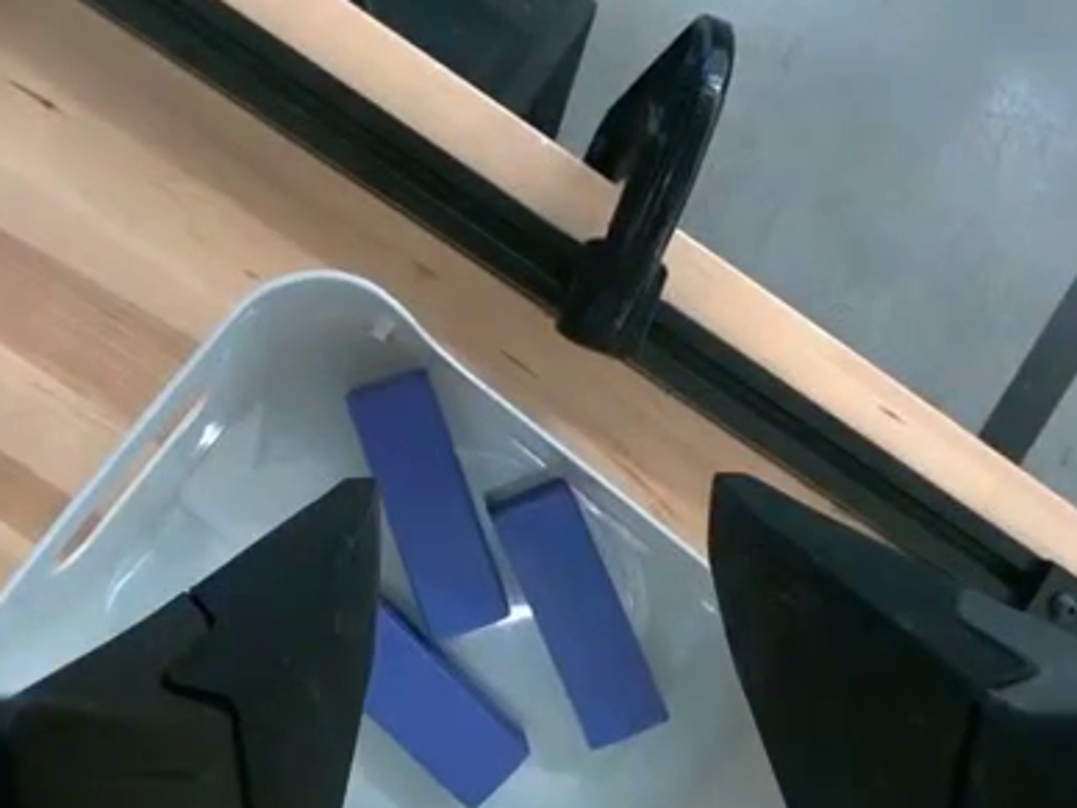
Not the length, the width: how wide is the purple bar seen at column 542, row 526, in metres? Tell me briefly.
I'd say 0.025 metres.

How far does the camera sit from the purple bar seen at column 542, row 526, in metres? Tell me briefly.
0.266 metres, roughly.

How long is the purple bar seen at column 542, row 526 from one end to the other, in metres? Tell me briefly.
Estimated 0.079 metres.

